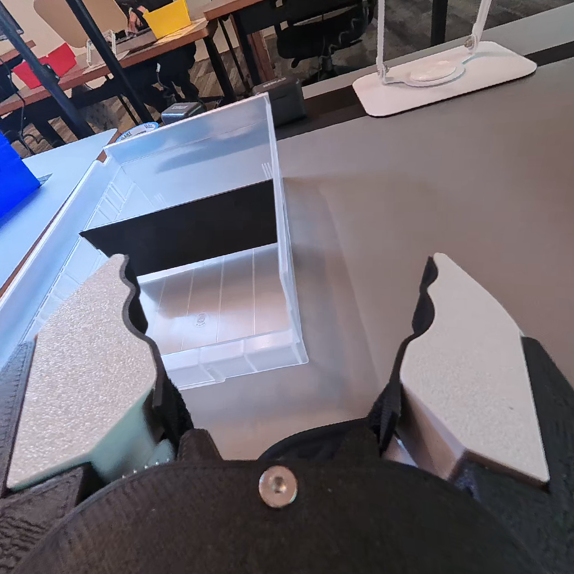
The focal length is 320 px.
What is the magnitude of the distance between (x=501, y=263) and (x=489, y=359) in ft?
0.719

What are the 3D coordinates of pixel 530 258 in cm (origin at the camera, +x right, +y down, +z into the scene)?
(19.2, -2.4, 25.1)

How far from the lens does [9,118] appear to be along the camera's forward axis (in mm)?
1695

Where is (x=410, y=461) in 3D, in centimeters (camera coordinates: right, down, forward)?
(6.8, 9.5, 18.2)

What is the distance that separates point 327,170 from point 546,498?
391mm

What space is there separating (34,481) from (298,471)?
0.045m

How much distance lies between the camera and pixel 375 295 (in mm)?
268

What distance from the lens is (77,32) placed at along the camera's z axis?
1427 mm

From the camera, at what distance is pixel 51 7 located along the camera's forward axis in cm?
130.9

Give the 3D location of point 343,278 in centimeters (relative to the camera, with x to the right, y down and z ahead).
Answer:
(5.1, -0.9, 28.7)

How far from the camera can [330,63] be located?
1869 millimetres

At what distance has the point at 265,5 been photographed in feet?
4.322

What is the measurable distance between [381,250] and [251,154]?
0.707 feet

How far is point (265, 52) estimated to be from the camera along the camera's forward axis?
230.3 centimetres

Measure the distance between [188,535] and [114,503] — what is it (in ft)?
0.042

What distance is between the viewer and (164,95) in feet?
6.937

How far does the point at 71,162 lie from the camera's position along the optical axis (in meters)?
0.582
